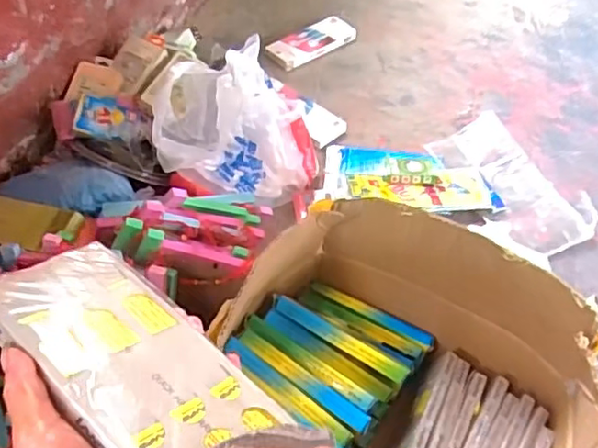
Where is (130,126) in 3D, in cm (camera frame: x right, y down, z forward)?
(-27.8, -16.2, 103.3)

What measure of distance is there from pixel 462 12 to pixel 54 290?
1.50 metres

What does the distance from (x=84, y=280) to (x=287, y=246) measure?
35.5cm

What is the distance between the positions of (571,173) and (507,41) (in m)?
0.46

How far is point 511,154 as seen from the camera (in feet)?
3.91

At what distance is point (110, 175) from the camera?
0.93 meters

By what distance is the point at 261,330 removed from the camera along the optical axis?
76.2cm

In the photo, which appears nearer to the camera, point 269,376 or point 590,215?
point 269,376

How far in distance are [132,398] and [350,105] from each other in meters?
1.06

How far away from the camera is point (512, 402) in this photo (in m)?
0.79

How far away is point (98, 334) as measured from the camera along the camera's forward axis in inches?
13.96

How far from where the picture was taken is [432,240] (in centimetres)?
75.5

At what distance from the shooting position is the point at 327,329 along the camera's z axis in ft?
2.59

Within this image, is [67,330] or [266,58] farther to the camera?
[266,58]

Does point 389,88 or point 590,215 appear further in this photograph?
point 389,88

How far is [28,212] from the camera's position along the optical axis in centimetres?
85.9

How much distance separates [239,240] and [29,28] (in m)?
0.50

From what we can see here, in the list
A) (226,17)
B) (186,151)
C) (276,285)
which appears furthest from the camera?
(226,17)

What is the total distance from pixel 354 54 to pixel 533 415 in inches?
36.89

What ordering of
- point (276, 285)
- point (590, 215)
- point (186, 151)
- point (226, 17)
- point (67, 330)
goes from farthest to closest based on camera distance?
1. point (226, 17)
2. point (590, 215)
3. point (186, 151)
4. point (276, 285)
5. point (67, 330)

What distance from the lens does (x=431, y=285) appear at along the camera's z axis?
0.81m

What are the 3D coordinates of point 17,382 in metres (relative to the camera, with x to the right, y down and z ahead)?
(-0.144, 0.081, 0.318)

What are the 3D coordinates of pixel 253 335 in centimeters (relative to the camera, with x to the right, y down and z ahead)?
(-5.4, 13.4, 75.2)
